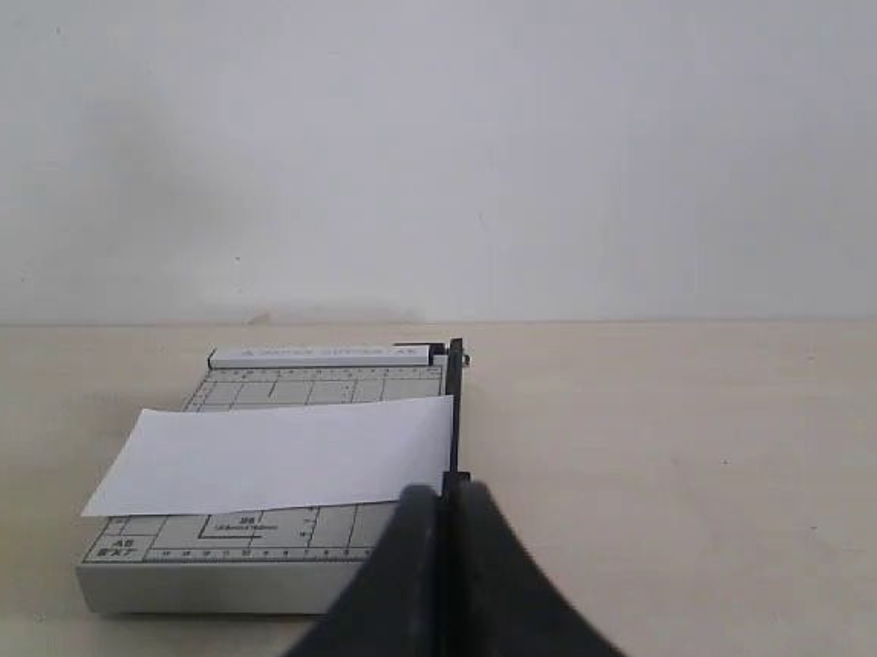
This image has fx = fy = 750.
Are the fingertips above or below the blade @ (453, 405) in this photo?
below
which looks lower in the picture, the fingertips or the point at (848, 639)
the point at (848, 639)
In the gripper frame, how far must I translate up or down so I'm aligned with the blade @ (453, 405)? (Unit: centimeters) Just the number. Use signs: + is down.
15
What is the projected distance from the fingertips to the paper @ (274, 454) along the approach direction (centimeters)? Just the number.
31
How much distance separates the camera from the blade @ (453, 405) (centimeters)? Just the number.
50
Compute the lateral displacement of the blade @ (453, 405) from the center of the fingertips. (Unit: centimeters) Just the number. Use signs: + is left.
-1
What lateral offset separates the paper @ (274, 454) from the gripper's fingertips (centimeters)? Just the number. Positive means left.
10
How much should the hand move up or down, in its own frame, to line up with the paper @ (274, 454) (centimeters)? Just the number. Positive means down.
16
